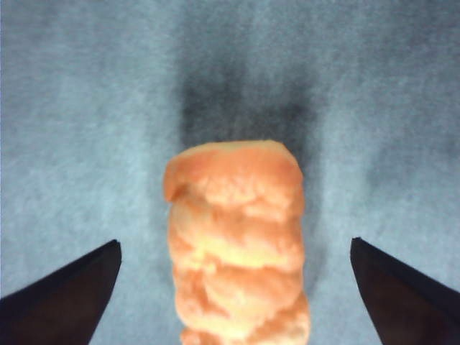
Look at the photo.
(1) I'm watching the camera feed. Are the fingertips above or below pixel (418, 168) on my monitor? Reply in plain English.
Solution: In the picture, the fingertips are below pixel (418, 168).
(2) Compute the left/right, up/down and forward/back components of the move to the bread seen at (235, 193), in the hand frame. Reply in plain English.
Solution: 0.1 cm to the left, 2.5 cm up and 0.4 cm back, relative to the hand.
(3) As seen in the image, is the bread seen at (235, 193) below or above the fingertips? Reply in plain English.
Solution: In the image, the bread seen at (235, 193) is above the fingertips.
